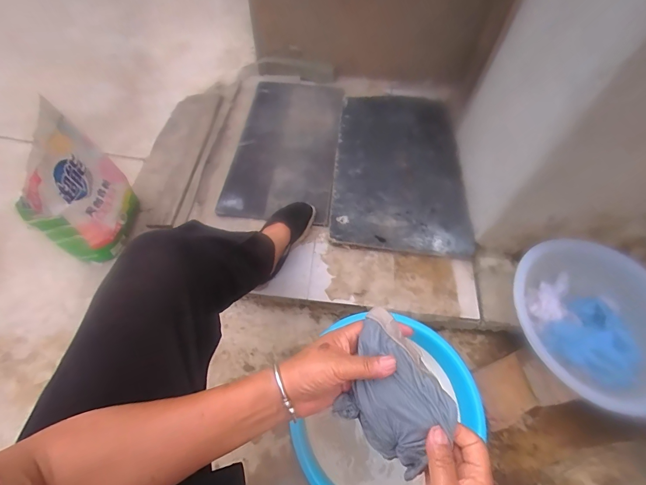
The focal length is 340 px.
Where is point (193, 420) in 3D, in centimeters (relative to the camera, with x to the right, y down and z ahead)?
(-12.1, 16.5, 32.6)

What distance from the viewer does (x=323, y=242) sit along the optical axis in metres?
0.824

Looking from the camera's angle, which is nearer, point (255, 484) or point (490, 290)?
point (255, 484)

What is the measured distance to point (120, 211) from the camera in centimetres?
82.3

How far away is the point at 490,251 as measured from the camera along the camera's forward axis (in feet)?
2.642

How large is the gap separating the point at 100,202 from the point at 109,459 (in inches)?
25.27

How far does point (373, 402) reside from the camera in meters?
0.360

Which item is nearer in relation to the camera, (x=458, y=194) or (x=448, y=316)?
(x=448, y=316)

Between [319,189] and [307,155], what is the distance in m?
0.121

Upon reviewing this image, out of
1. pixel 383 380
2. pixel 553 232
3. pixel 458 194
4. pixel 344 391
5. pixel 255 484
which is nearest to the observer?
pixel 383 380

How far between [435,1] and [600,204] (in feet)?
2.812

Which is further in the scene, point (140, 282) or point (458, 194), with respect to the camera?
point (458, 194)

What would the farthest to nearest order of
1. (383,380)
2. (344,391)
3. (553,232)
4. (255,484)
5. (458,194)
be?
(458,194) → (553,232) → (255,484) → (344,391) → (383,380)

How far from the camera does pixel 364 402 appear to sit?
0.366 meters

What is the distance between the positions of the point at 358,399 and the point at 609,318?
0.603m

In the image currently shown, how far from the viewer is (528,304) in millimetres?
698

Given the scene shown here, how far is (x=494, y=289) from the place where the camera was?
777 mm

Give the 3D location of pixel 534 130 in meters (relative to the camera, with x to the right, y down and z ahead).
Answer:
(0.383, -0.204, 0.621)

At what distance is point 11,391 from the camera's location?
70.7 centimetres

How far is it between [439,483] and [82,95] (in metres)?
1.360

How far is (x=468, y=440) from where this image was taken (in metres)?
0.336

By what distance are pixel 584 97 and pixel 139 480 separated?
2.294ft

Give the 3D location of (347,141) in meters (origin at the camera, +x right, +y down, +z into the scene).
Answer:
(0.070, -0.289, 0.967)
